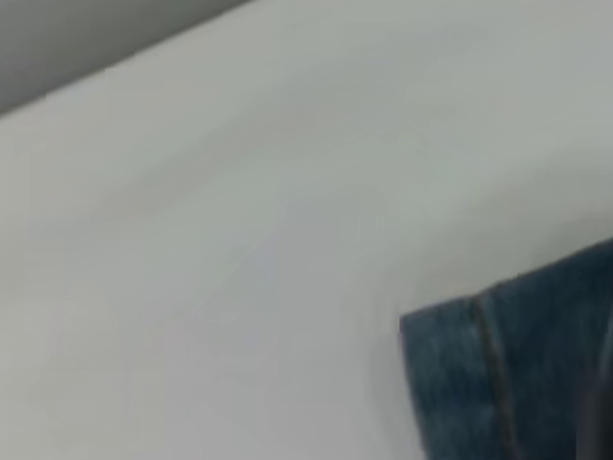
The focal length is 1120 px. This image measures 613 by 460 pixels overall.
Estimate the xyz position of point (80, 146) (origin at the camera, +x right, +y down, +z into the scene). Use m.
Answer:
(-0.044, -0.016, 0.226)

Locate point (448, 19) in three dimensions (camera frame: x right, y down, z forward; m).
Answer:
(0.027, -0.040, 0.212)

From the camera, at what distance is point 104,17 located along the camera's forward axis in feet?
0.85

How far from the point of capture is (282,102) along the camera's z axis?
0.713 ft

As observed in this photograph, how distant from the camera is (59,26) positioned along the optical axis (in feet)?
0.85

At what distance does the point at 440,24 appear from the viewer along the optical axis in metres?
0.21

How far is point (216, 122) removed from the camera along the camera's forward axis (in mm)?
220

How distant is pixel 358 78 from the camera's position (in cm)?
21.5

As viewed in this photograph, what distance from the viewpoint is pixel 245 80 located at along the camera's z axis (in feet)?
0.73

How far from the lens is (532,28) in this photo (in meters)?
0.21

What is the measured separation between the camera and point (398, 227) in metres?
0.20
